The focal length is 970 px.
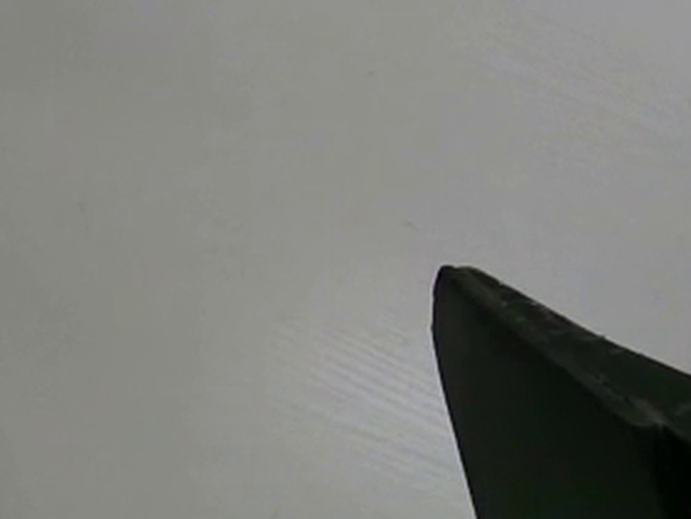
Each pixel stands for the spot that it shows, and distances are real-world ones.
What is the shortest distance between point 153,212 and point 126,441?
0.10 meters

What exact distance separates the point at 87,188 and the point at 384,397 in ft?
0.54

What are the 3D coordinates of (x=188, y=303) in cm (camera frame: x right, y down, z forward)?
(-7.2, 2.0, 43.5)

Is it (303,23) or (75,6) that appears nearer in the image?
(75,6)

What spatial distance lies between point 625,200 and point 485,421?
0.39 meters

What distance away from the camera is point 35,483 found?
0.40 m

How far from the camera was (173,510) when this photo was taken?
0.42 m

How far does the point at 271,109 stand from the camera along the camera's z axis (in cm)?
46.1

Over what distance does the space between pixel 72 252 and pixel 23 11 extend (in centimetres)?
12.0

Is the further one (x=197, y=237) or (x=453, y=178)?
(x=453, y=178)

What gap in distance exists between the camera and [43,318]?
1.363 ft

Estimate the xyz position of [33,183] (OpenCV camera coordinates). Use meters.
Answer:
(-0.143, -0.035, 0.424)

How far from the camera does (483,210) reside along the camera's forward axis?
48.1 centimetres

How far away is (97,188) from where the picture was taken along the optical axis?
0.43 metres

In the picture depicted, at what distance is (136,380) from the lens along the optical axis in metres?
0.42

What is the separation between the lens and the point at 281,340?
44.3 centimetres

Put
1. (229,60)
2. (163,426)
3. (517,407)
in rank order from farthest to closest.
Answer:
(229,60)
(163,426)
(517,407)

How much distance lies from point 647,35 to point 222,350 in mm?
277

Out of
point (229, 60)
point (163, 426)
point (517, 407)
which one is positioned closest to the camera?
point (517, 407)

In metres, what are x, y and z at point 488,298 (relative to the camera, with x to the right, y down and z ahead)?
(0.018, 0.005, 0.133)

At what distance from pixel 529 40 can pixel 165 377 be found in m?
0.25

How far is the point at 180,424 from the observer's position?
424mm
